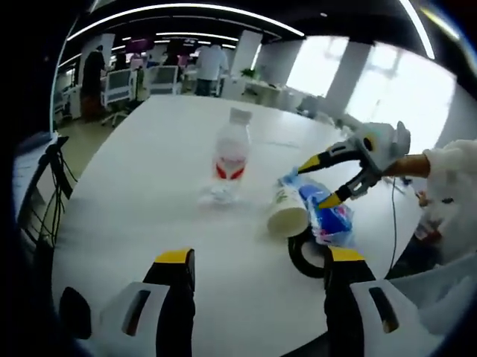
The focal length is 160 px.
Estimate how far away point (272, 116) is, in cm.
88.8
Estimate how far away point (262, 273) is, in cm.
21.4
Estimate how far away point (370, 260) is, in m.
0.272
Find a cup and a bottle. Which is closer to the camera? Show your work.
Cup: pixel (287, 222), depth ≈ 25.2 cm
Bottle: pixel (232, 146), depth ≈ 21.9 cm
Depths: 21.9 < 25.2
Answer: bottle
